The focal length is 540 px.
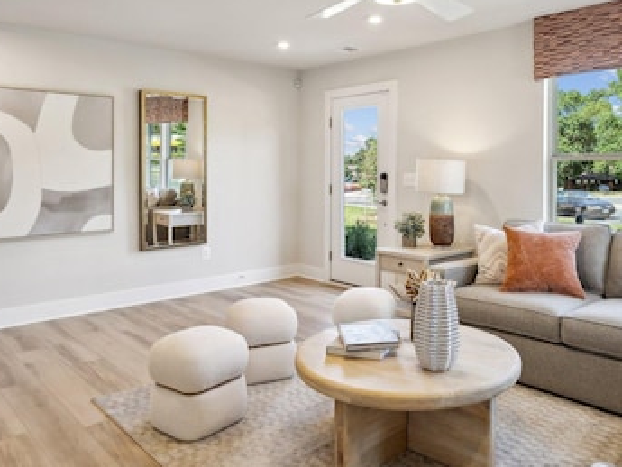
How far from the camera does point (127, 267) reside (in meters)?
5.22

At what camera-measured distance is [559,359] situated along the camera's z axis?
2.84 m

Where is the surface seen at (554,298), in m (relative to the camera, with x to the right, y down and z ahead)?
(1.43, 0.38, 3.04)

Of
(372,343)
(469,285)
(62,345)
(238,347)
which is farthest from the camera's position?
(62,345)

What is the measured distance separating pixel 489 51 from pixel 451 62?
0.39 metres

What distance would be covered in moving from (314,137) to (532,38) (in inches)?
110

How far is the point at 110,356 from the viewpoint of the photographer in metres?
3.90

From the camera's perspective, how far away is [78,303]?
4.97 metres

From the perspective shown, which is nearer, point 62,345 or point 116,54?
point 62,345

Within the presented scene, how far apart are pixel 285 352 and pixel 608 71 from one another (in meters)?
2.92

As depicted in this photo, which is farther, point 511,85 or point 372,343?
point 511,85

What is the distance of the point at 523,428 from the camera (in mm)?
2602

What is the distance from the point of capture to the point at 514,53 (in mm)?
3983

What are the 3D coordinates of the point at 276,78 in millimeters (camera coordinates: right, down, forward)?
(-366, -1749, 5929)

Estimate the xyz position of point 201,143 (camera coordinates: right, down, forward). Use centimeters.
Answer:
(-107, -92, 543)

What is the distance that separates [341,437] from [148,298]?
3.52m

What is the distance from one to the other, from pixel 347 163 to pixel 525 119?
2154mm

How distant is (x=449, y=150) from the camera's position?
4588 millimetres

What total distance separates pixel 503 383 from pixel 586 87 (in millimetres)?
2653

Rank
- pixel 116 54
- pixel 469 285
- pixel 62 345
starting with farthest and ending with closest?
1. pixel 116 54
2. pixel 62 345
3. pixel 469 285

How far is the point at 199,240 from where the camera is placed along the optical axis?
18.3 feet

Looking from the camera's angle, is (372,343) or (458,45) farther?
(458,45)

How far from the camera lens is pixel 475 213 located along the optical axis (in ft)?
14.6
